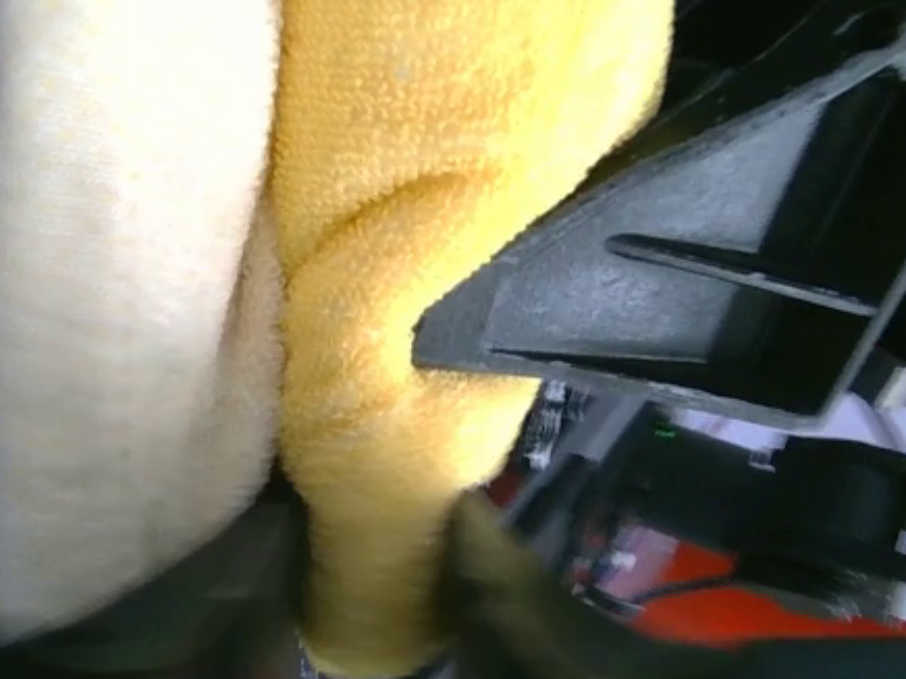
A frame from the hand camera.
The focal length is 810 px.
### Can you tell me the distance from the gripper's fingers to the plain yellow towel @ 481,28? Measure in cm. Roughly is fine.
~8cm.

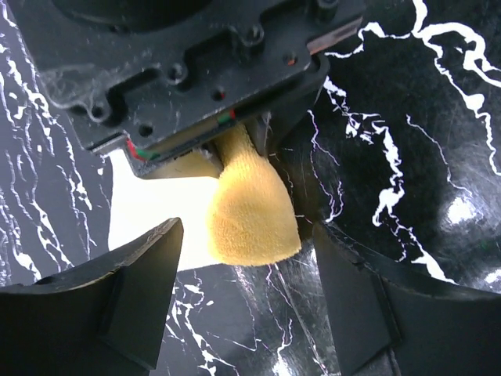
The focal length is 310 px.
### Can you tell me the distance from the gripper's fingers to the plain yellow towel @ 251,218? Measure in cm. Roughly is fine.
~1cm.

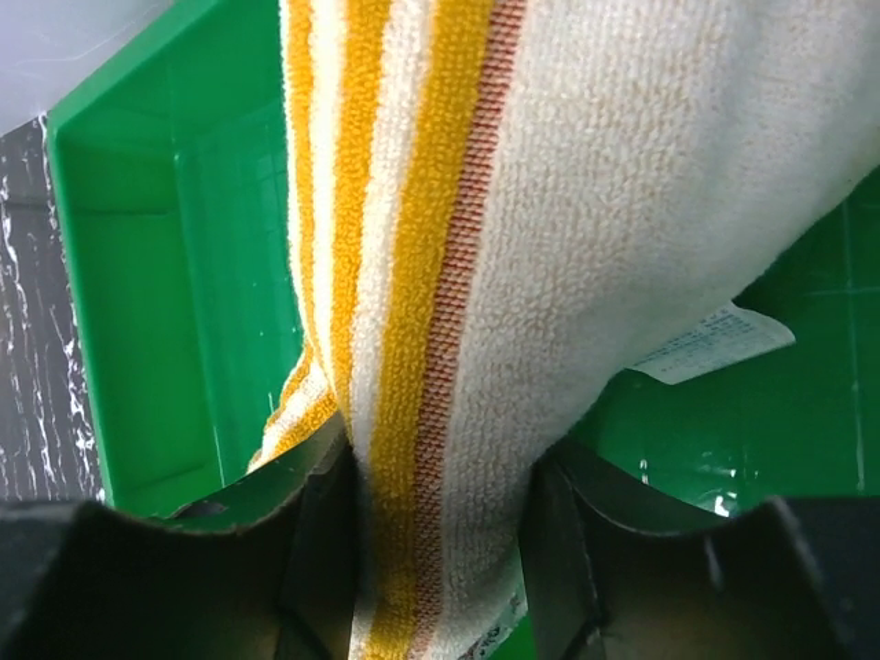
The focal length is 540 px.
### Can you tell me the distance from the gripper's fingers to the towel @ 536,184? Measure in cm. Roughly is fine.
~8cm.

